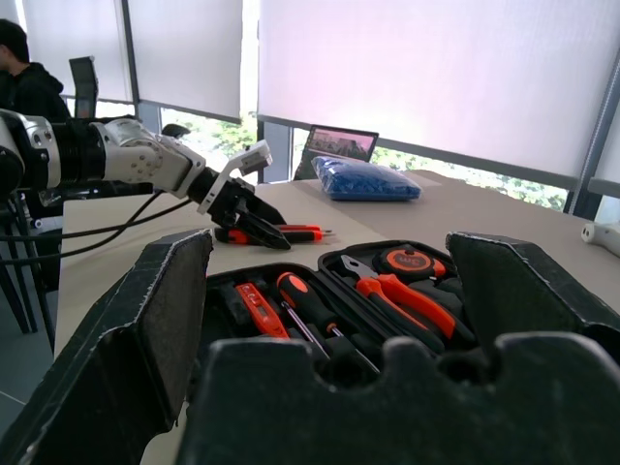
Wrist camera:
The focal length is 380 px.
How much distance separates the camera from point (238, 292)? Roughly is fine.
34 cm
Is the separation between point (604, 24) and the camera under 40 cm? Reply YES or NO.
NO
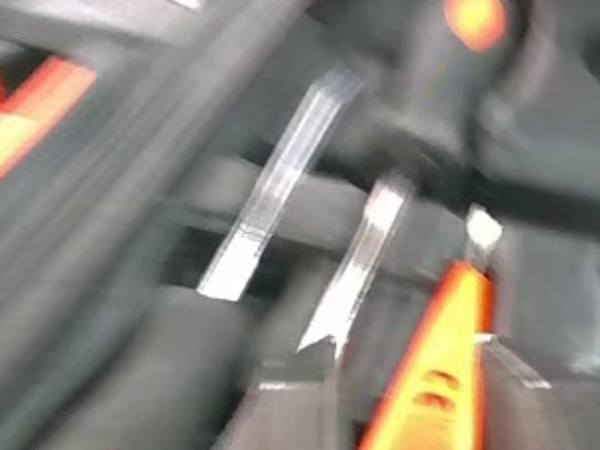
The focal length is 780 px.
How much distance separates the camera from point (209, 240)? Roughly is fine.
15 cm
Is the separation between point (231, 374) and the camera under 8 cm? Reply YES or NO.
NO
